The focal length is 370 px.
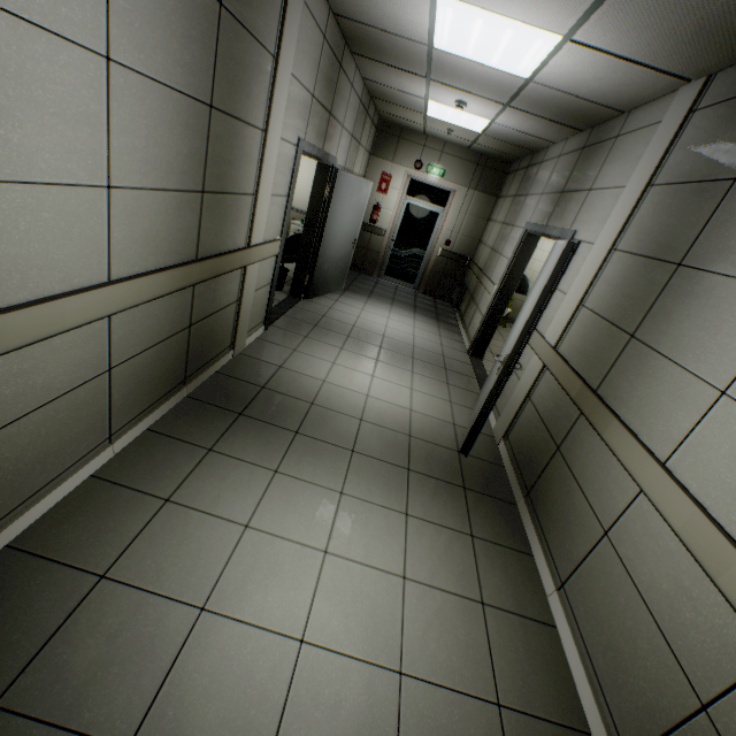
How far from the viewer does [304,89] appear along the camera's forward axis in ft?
11.5

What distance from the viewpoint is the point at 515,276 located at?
18.3 ft

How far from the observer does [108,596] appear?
1.70 meters

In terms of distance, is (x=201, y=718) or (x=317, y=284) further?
(x=317, y=284)

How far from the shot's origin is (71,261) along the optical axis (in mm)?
1629

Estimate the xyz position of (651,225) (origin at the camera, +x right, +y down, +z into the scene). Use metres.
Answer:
(2.03, -1.02, 2.63)

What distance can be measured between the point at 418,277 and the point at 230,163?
7242 mm

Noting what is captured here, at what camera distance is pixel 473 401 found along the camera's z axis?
15.4 ft

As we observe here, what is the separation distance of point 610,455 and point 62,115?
3.18 meters

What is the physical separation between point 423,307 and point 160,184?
6654 mm

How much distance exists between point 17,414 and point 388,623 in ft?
6.69

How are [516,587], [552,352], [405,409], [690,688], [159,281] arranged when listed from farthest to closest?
[405,409] > [552,352] > [516,587] > [159,281] > [690,688]

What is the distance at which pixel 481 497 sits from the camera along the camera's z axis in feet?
10.1

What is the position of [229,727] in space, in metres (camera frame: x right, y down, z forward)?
(-0.54, 1.40, 1.44)

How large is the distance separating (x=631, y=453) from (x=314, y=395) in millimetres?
2621

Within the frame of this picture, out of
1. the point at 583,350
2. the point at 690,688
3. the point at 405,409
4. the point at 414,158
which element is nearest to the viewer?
the point at 690,688

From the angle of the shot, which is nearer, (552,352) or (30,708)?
(30,708)

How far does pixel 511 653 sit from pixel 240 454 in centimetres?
207

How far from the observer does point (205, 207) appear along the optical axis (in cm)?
251

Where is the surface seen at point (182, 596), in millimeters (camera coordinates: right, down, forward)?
(-901, 1108, 1786)

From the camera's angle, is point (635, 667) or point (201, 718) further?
point (635, 667)

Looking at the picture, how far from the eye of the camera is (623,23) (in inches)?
89.7

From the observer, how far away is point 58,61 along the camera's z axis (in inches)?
51.5
